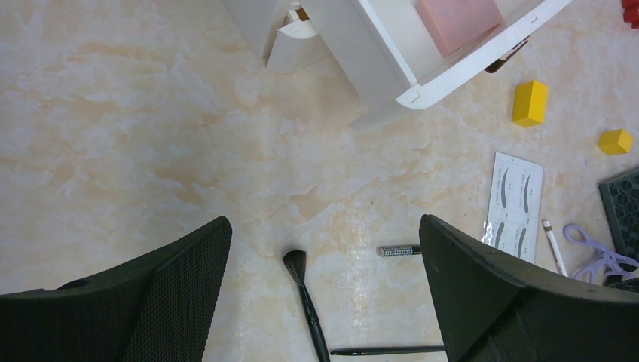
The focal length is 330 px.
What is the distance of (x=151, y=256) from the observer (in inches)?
3.80

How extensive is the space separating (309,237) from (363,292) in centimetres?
8.3

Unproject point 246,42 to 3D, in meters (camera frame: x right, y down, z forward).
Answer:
(-0.078, -0.136, 0.319)

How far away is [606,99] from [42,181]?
0.692m

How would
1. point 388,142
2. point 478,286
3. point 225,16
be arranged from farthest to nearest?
point 388,142
point 225,16
point 478,286

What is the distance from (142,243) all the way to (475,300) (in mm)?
274

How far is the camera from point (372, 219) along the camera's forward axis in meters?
0.347

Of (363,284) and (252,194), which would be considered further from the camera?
(363,284)

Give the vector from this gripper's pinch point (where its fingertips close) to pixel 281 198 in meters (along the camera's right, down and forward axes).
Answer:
(-0.042, -0.002, 0.170)

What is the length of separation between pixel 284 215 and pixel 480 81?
0.296 metres

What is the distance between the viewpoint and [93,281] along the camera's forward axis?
0.077 metres

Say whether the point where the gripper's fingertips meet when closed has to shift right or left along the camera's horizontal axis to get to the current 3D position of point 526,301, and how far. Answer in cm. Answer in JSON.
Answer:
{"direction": "right", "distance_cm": 4.4}

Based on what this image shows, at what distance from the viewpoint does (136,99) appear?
0.939 feet

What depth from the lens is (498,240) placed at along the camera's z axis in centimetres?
39.4

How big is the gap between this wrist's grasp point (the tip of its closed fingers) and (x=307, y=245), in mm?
181

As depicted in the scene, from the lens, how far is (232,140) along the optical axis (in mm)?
309

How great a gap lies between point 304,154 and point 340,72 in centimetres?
9.9

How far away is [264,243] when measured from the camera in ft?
1.021

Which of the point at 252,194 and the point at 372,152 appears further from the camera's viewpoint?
the point at 372,152

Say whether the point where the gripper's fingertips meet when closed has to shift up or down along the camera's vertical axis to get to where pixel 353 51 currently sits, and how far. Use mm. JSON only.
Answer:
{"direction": "up", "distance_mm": 110}

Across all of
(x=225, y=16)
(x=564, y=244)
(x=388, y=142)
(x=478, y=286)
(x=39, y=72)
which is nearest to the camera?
(x=478, y=286)

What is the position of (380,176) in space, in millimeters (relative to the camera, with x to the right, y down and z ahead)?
(61, -5, 354)

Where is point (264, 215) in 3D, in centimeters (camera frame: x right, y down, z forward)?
(-5.8, 3.3, 31.3)

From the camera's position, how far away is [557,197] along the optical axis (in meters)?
0.432

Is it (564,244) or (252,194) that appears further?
(564,244)

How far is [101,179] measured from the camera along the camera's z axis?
274 millimetres

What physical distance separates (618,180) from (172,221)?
583 millimetres
